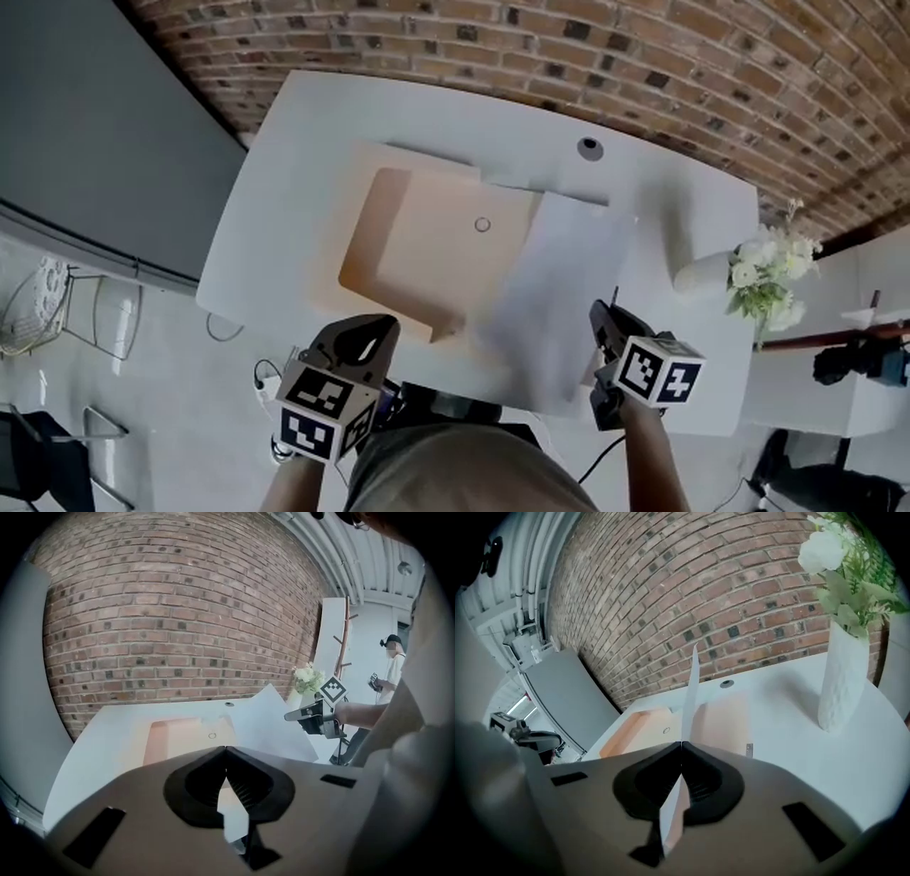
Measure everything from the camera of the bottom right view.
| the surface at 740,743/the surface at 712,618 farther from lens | The surface at 712,618 |
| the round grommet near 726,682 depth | 42.7 cm |
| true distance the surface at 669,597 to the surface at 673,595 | 1.7 cm |
